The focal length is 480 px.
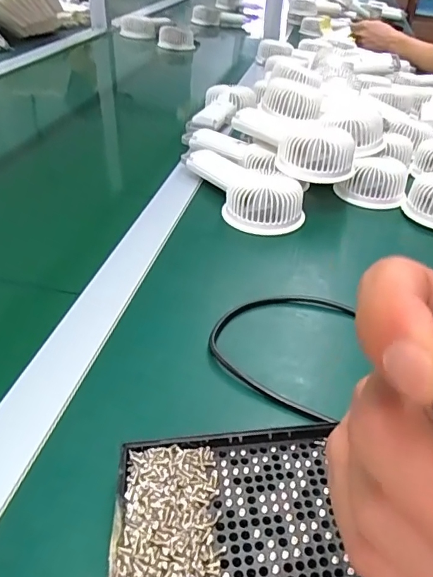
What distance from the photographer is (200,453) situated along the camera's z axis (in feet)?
0.907

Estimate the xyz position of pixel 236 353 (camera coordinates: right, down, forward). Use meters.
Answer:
(0.016, 0.050, 0.362)

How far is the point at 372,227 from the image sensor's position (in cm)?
53.9

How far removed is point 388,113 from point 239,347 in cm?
57.5

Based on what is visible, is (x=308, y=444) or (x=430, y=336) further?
(x=308, y=444)

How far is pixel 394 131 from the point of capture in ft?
2.175

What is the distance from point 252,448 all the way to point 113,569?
97 millimetres

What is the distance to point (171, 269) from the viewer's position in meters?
0.456

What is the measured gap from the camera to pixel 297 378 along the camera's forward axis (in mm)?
349

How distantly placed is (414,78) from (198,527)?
0.950 m

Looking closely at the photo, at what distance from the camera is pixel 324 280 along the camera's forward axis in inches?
17.43

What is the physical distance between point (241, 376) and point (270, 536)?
0.116m

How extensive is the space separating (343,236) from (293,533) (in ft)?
1.135

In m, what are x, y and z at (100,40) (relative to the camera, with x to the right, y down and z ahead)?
(-0.290, -0.634, 1.295)

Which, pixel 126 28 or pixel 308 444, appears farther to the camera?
pixel 126 28

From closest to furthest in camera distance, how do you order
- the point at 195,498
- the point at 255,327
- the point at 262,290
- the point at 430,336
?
the point at 430,336 < the point at 195,498 < the point at 255,327 < the point at 262,290

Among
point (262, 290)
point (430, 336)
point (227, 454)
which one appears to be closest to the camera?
point (430, 336)

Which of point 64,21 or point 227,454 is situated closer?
point 227,454

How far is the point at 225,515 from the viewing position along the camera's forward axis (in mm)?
250

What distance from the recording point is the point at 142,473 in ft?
0.854

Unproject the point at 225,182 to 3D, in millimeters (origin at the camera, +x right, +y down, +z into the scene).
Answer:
(12, -118, 549)

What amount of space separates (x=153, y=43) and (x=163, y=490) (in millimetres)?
1228

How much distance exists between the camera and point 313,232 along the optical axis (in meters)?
0.517
